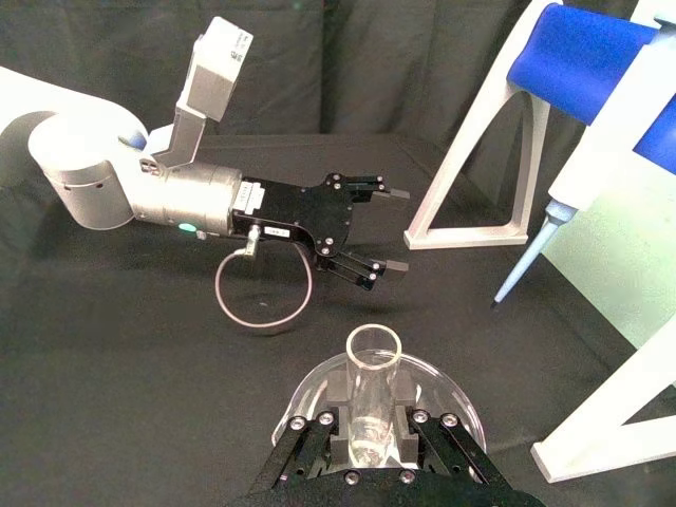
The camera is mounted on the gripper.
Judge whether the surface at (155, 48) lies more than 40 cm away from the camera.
Yes
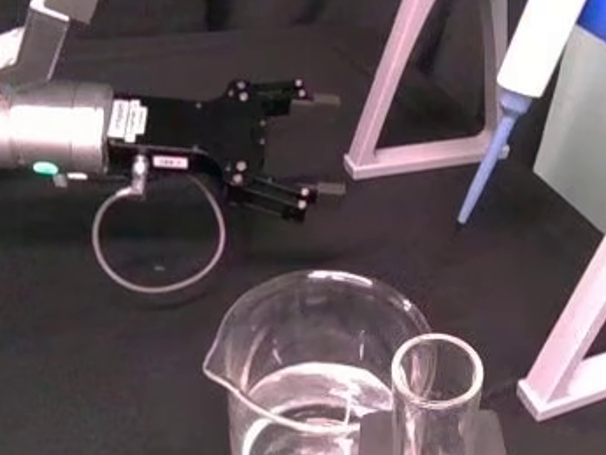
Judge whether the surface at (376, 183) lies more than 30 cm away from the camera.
Yes
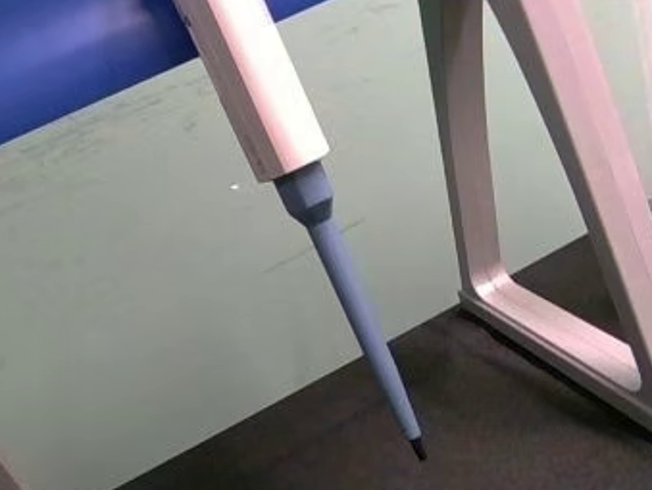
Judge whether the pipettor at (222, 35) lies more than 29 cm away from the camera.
No
